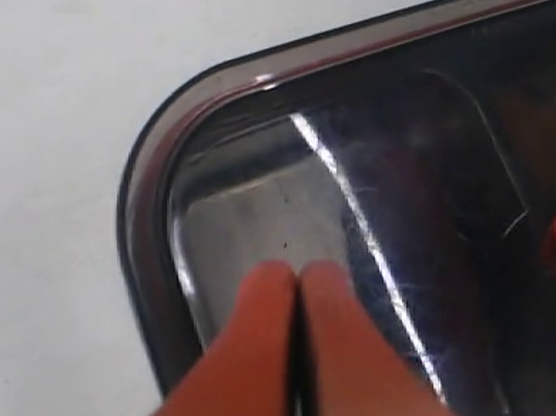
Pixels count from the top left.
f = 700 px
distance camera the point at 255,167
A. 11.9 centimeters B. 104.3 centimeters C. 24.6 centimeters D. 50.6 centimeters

C. 24.6 centimeters

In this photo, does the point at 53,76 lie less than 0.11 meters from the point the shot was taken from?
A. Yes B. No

B. No

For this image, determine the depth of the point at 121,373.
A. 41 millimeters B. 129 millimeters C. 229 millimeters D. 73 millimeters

C. 229 millimeters

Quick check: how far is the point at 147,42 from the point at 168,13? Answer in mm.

14 millimeters

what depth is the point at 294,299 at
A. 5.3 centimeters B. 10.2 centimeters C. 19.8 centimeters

B. 10.2 centimeters

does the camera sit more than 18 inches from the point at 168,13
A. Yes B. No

B. No

